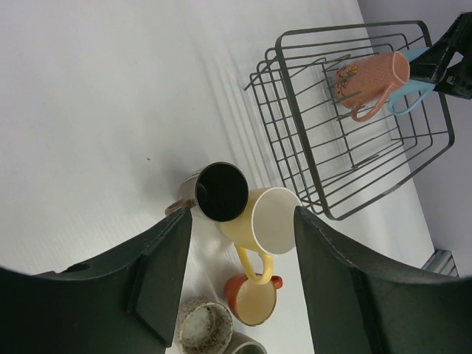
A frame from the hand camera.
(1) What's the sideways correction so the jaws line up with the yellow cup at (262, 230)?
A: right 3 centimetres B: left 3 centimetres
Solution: A
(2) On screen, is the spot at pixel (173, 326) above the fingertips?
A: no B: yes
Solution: A
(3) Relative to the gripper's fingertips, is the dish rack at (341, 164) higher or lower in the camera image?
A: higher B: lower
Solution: A
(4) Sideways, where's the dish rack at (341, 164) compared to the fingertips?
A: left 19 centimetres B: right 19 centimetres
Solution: B
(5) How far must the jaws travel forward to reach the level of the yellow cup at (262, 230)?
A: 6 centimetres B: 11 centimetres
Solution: B
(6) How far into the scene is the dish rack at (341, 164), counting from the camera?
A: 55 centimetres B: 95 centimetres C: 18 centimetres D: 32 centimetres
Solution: A
